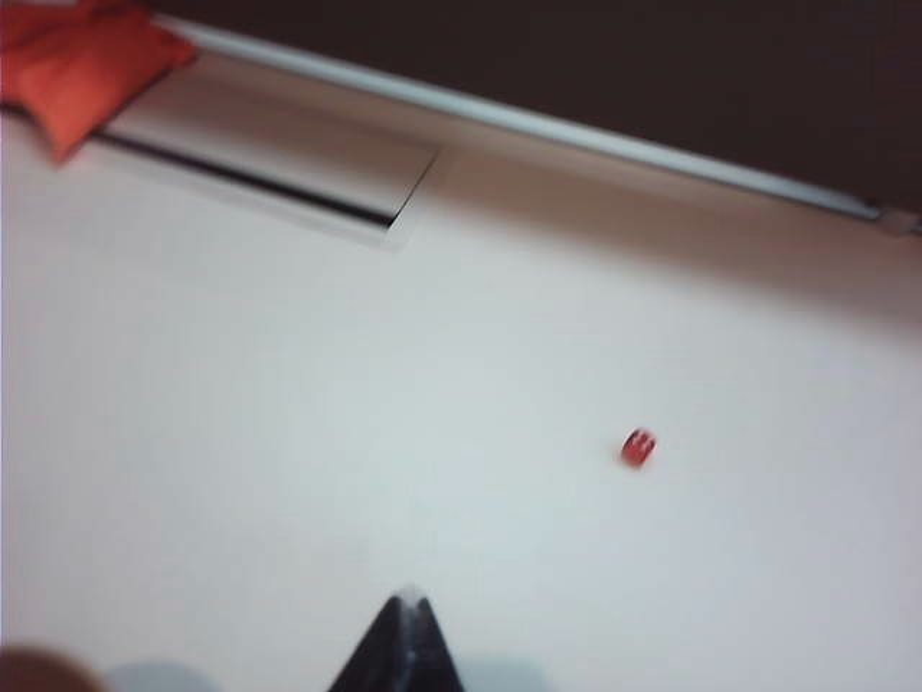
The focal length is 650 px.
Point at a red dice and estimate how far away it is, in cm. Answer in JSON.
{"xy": [641, 440], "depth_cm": 32.1}
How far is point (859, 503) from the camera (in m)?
0.32
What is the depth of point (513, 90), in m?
0.47
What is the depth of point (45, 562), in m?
0.27
